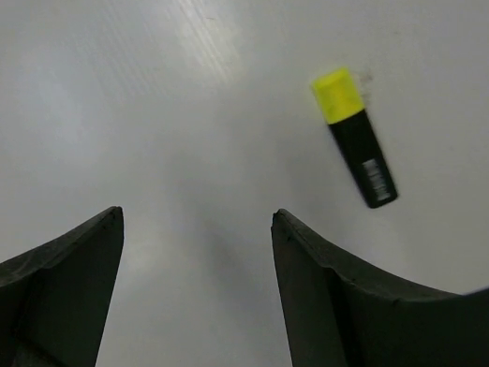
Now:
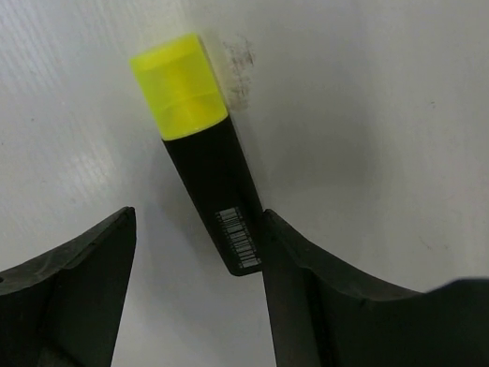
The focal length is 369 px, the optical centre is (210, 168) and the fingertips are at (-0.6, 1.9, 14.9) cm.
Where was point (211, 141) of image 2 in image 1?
[356, 121]
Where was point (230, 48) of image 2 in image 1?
[359, 73]
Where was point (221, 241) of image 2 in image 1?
[363, 182]
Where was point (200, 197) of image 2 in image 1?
[350, 155]
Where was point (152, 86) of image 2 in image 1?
[322, 95]
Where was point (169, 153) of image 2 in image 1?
[330, 131]
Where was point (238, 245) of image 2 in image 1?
[375, 184]
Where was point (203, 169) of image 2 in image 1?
[352, 138]
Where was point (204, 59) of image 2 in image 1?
[349, 79]
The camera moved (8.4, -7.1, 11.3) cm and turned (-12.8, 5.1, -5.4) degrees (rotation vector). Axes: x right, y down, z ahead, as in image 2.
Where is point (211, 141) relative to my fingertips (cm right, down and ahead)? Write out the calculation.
Same point in image 1: (356, 121)
Lens distortion: small
Without the rotation = (356, 121) rotated by (12.8, -5.1, 5.4) degrees = (333, 49)
Parallax in x = 333 - 211 = 122 px
Pixels from centre = 333 - 210 = 123 px
Depth = (focal length · move right - pixels from centre · move ahead) / parallax = (369 · 8.4 - 123 · 11.3) / 122 = (3099.6 - 1389.9) / 122 = 1709.7 / 122 = 14.0 cm
Right of the camera = (x - centre x) · depth / focal length = (211 - 210) · 14.0 / 369 = 0.0 cm
Down from the camera = (y - centre y) · depth / focal length = (141 - 168) · 14.0 / 369 = -1.0 cm
From the fingertips = (right, down, depth) - fingertips = (0.0, -1.0, 14.0) - (-0.6, 1.9, 14.9) = (0.6, -2.9, -0.9) cm
Between the fingers? no
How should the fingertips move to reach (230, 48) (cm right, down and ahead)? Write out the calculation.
Same point in image 1: (359, 73)
Lens distortion: small
Without the rotation = (359, 73) rotated by (12.8, -5.1, 5.4) degrees = (345, -3)
Parallax in x = 345 - 230 = 115 px
Pixels from centre = 345 - 210 = 135 px
Depth = (focal length · move right - pixels from centre · move ahead) / parallax = (369 · 8.4 - 135 · 11.3) / 115 = (3099.6 - 1525.5) / 115 = 1574.1 / 115 = 13.7 cm
Right of the camera = (x - centre x) · depth / focal length = (230 - 210) · 13.7 / 369 = 0.7 cm
Down from the camera = (y - centre y) · depth / focal length = (48 - 168) · 13.7 / 369 = -4.5 cm
From the fingertips = (right, down, depth) - fingertips = (0.7, -4.5, 13.7) - (-0.6, 1.9, 14.9) = (1.3, -6.4, -1.2) cm
Between the fingers? no
